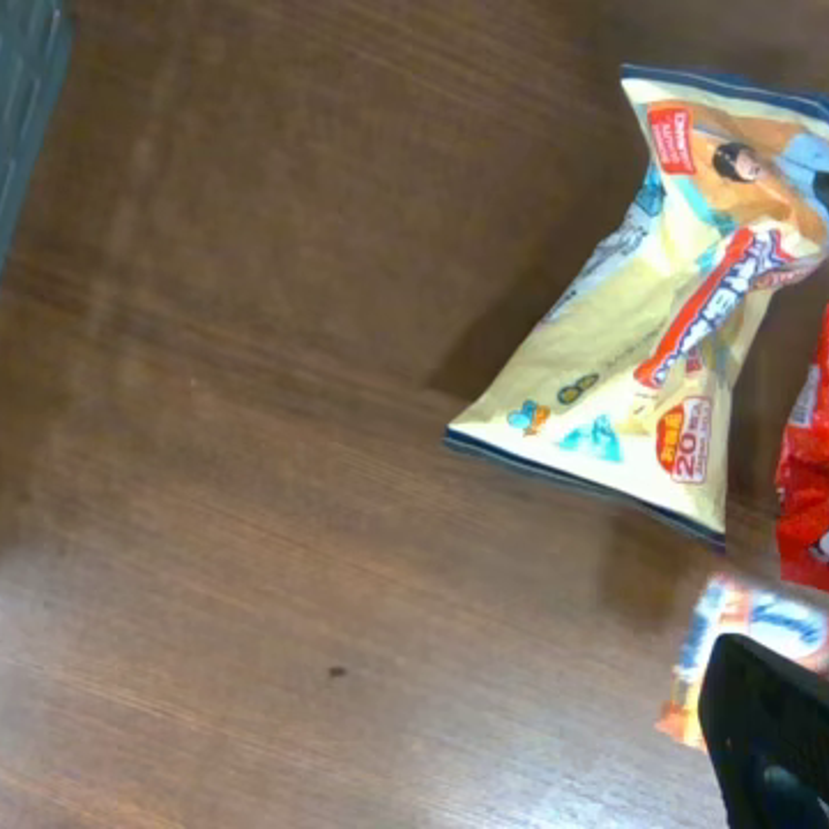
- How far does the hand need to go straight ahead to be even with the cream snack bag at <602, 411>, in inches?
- 8.4 inches
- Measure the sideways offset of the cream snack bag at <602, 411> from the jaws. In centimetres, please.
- right: 11.1 centimetres
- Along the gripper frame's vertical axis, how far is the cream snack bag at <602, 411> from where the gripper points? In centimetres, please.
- down: 6.5 centimetres
